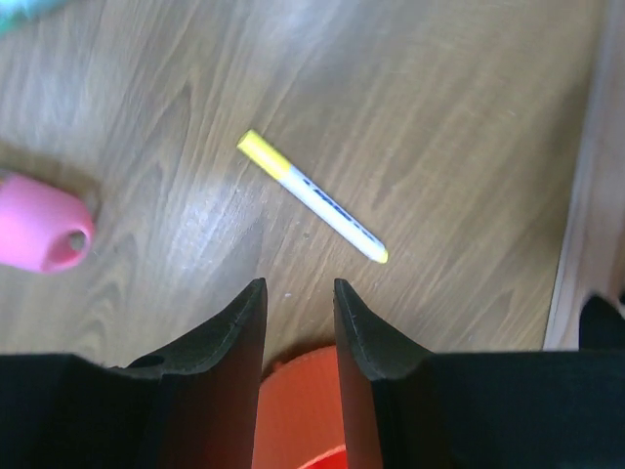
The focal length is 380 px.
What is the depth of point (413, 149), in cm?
23.8
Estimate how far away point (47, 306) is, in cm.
22.9
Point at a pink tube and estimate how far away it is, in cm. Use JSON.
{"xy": [46, 225], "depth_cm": 17.4}
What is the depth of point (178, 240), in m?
0.230
